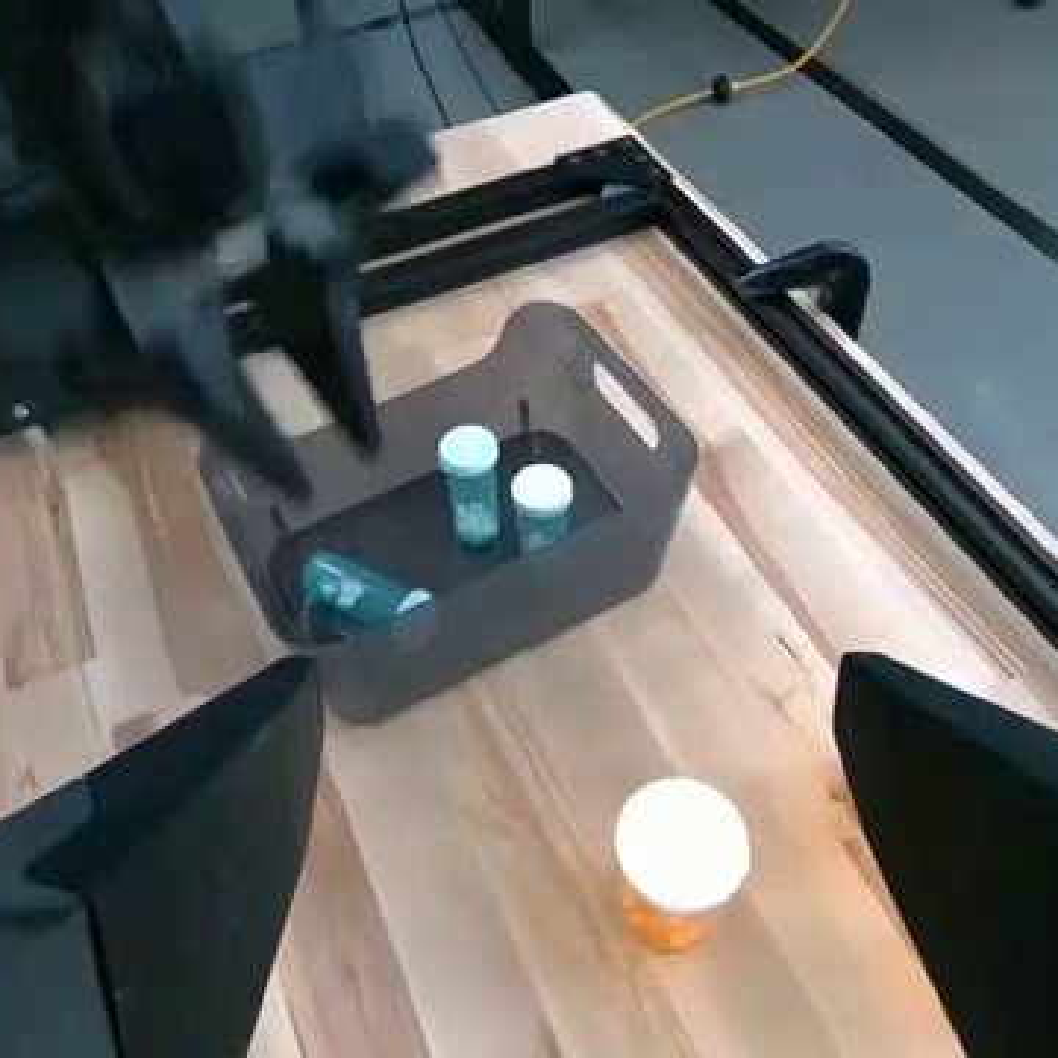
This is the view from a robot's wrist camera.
How much jaw opening does the white lid at (680,836) require? (Unit: inches)
Answer:
1.7
From where this photo was taken, how far away is the bottle at (465,451)? (Unit: inches)
Answer:
17.1
Could you estimate how far the white lid at (680,836) is from the camera? (Unit: inches)
Answer:
12.6
